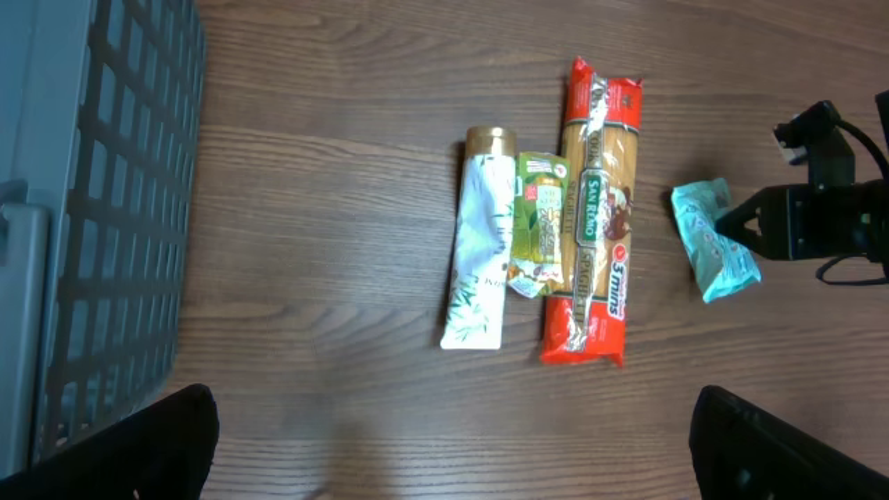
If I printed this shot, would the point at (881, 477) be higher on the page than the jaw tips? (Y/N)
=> N
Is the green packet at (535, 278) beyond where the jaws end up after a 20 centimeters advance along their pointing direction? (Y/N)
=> Y
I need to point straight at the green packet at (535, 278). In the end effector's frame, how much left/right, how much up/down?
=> right 8.4 centimeters / down 13.9 centimeters
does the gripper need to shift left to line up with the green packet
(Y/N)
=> N
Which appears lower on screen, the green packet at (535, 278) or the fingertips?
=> the fingertips
